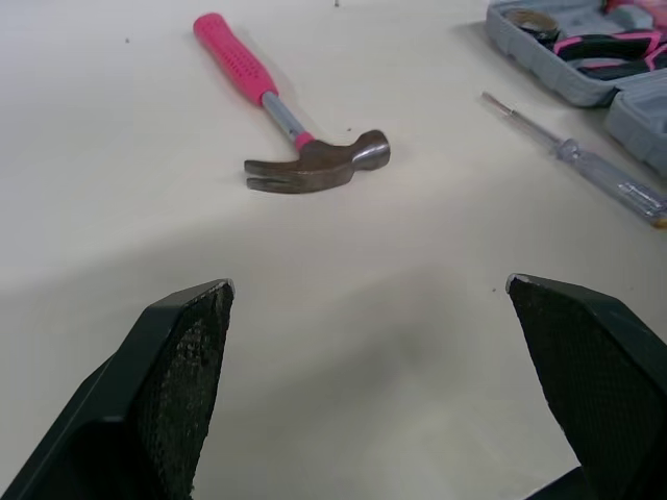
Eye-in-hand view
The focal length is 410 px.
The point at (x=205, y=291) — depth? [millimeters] Roughly 88mm.
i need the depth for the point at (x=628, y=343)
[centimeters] 6.4cm.
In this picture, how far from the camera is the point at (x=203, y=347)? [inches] 3.2in.
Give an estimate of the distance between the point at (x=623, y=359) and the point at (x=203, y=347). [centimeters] Just about 7.4cm.
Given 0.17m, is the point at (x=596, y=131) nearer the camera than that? Nope.
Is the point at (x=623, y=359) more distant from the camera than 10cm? Nope.
